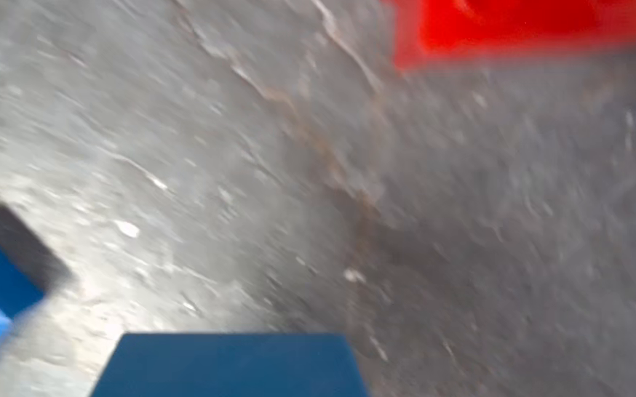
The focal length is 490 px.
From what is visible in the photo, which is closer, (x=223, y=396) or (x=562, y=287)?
(x=223, y=396)

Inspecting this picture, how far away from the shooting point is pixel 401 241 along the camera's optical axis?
12.4cm

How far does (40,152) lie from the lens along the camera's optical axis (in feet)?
0.379

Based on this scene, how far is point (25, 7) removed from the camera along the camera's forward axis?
113 millimetres

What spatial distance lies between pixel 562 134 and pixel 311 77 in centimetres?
5.8

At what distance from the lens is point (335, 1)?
0.119 m

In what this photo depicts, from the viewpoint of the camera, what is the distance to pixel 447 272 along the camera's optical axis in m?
0.126

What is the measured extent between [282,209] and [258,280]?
0.70 inches

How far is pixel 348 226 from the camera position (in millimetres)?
123

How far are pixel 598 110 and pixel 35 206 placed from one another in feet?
0.442

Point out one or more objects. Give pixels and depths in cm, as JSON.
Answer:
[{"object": "top blue brick", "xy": [223, 375], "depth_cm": 6.2}]

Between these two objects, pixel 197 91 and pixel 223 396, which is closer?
pixel 223 396

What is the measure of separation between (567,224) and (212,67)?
0.090 m

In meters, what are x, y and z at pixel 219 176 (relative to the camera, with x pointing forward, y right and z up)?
(0.119, -0.025, 0.005)

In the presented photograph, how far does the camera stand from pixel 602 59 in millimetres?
124

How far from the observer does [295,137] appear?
120 millimetres

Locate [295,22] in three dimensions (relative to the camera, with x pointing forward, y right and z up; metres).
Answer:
(0.118, -0.006, 0.037)
